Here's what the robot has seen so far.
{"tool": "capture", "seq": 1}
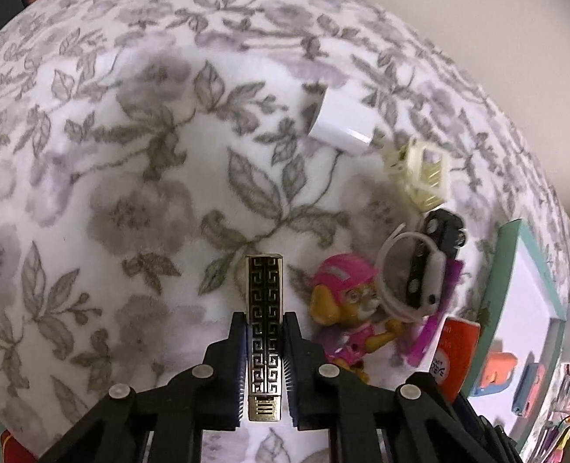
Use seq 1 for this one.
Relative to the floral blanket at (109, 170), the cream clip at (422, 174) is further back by 3.4 centimeters.
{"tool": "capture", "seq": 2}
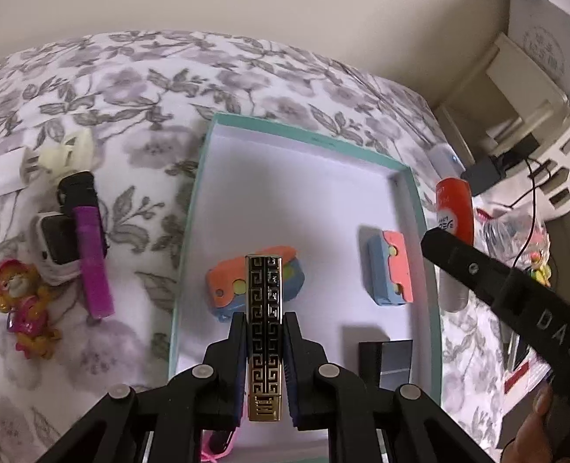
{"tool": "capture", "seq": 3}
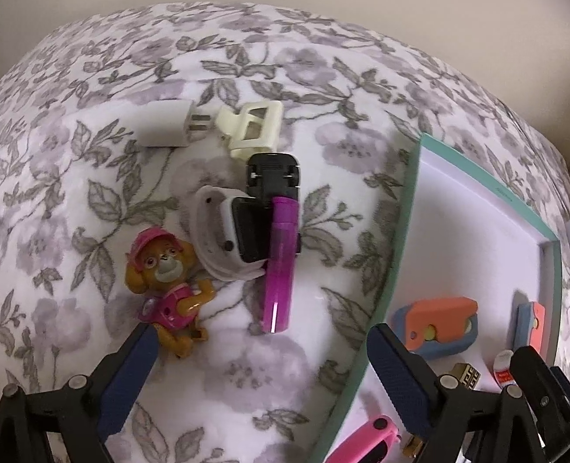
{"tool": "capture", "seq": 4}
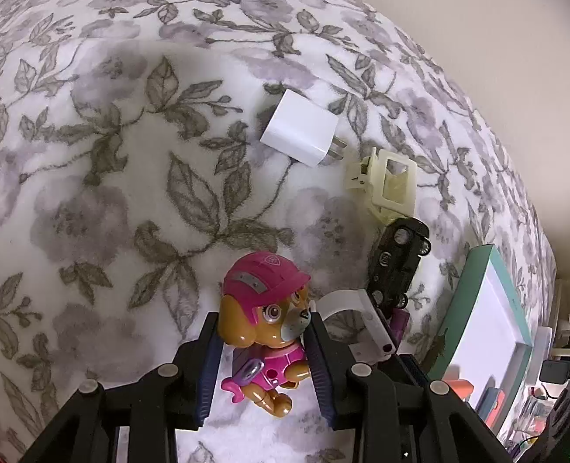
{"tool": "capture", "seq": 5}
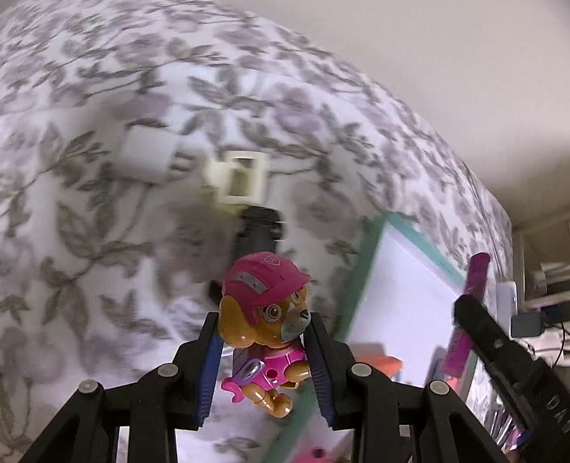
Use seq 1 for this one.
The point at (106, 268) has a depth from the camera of 13.6 centimeters.
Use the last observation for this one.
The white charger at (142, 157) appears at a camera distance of 17.4 centimeters.
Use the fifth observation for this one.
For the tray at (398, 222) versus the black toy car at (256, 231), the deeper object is the tray.
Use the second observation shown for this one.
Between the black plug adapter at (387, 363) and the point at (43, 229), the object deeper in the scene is the black plug adapter at (387, 363).
